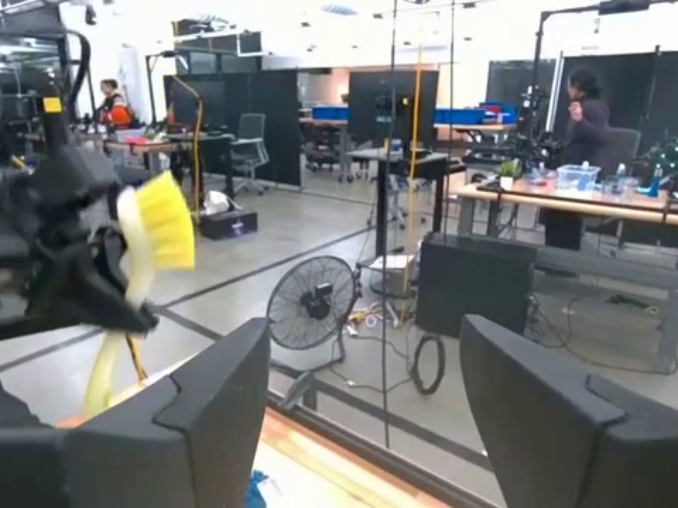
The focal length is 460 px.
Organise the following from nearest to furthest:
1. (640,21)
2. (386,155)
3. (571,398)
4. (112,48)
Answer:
(571,398), (386,155), (640,21), (112,48)

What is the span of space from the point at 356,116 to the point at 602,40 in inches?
82.06

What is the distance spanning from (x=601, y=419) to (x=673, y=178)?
9.722 feet

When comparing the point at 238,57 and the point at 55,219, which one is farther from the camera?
the point at 238,57

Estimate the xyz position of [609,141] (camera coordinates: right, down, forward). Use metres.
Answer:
(1.750, -0.727, 2.999)

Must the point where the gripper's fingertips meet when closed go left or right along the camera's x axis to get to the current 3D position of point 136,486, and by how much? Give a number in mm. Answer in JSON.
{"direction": "left", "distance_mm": 27}

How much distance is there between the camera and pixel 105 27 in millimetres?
5016

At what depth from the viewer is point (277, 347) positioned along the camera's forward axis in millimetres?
2597

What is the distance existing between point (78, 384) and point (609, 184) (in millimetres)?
3048

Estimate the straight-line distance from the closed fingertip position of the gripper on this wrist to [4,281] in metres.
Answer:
0.27

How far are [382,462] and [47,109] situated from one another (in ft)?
3.80

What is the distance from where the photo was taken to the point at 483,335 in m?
0.09

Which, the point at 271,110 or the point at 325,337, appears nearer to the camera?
the point at 325,337

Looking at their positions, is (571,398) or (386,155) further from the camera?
(386,155)

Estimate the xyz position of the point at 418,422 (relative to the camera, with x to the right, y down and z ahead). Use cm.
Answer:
(35.4, 75.2, 204.0)

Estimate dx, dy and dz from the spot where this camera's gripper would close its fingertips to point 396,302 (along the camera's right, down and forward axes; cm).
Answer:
(37.4, 30.9, 297.9)

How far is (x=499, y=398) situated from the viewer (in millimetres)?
87

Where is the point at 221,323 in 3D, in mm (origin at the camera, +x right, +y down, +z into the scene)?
(-763, 451, 2925)

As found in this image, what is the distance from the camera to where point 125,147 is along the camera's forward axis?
16.945 ft

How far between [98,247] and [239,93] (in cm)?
554.4

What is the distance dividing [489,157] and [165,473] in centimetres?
337.4

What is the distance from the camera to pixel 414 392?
2252 mm

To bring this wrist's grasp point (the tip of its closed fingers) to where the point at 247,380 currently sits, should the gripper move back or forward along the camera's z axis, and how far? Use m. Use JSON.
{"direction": "back", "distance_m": 0.029}

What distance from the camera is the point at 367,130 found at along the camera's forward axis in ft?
10.24

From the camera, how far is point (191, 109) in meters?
4.96

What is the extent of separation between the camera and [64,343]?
2.66 metres

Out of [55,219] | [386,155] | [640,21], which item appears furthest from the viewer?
[640,21]
